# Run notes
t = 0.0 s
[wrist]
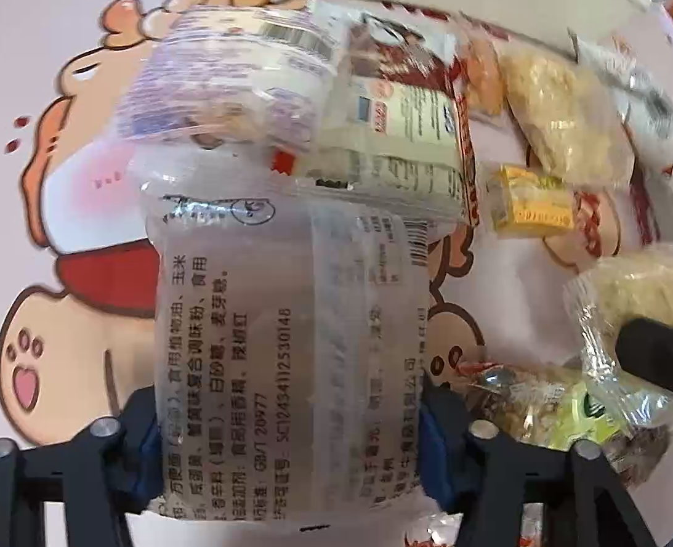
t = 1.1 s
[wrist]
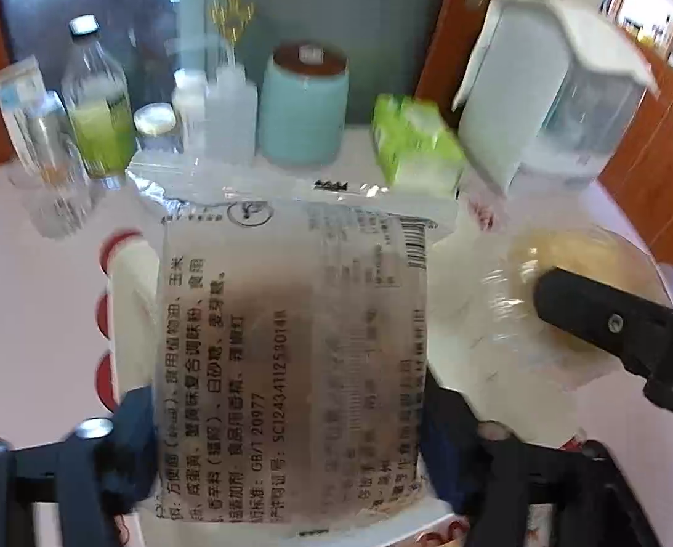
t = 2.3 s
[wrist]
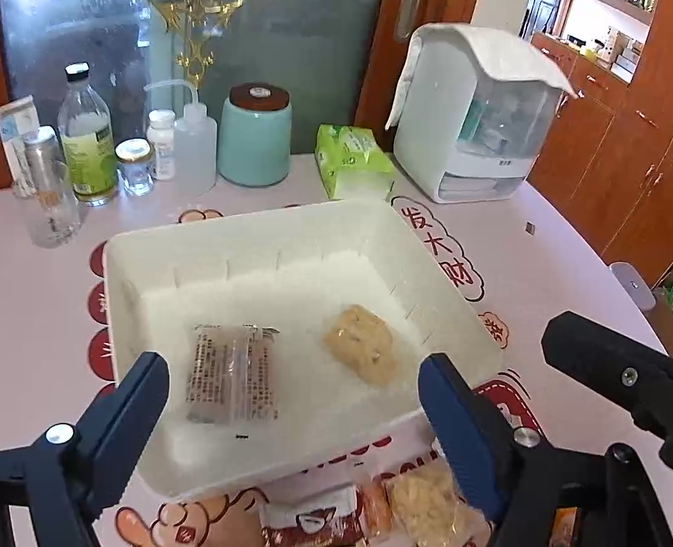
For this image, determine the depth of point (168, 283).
Approximately 382 millimeters.
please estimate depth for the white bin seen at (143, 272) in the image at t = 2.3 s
357 millimeters, roughly.
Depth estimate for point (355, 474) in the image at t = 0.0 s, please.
80 millimeters from the camera.
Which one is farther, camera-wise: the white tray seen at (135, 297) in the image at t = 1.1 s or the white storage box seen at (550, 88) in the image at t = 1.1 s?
I think the white storage box.
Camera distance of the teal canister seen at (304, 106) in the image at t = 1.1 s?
Roughly 398 millimeters.
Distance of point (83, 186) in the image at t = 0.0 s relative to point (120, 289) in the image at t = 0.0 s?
Roughly 49 millimeters in a straight line.
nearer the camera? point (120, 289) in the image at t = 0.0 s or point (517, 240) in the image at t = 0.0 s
Point (120, 289) in the image at t = 0.0 s is in front.
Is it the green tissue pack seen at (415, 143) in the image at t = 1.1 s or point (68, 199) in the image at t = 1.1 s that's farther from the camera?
The green tissue pack seen at (415, 143) in the image at t = 1.1 s, I'd say.
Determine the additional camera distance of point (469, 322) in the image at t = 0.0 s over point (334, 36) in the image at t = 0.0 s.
I'd say 26 millimeters.
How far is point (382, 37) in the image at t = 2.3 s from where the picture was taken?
559 millimeters, roughly.
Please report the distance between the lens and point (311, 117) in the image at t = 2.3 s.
I'd say 651 millimeters.
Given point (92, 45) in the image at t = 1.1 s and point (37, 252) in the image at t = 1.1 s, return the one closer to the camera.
It looks like point (92, 45) in the image at t = 1.1 s is nearer.
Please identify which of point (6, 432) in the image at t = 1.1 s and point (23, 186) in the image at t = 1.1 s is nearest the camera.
Point (6, 432) in the image at t = 1.1 s.
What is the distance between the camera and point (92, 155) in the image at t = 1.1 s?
That's 346 millimeters.
